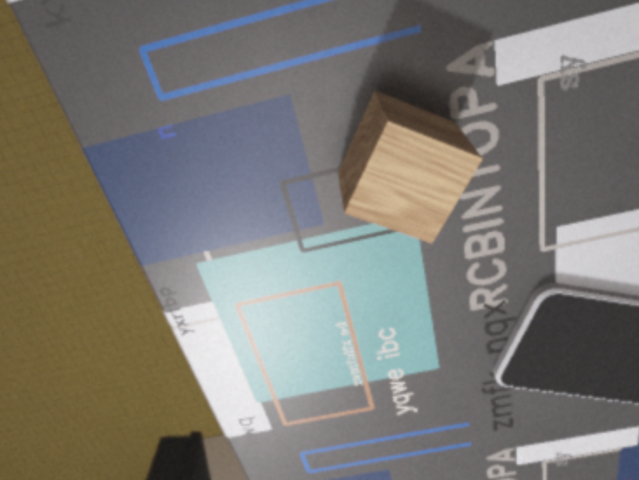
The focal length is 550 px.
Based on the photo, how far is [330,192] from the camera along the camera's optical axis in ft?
0.843

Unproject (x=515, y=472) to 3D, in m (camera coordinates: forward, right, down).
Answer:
(0.367, 0.132, 0.157)

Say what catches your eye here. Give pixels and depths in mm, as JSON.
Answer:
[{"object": "cube", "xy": [405, 168], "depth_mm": 210}, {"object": "phone", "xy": [634, 348], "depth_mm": 302}]

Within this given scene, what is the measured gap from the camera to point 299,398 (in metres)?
0.324

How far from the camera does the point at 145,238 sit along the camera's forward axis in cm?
26.5

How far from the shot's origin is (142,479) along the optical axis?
1.483 meters

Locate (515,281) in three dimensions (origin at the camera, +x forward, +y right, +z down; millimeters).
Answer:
(287, 101, 22)

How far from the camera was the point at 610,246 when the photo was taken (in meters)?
0.278

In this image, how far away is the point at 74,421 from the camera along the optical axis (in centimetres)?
135.8

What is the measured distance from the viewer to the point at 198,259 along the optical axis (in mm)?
272

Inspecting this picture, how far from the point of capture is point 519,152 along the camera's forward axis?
0.251 m
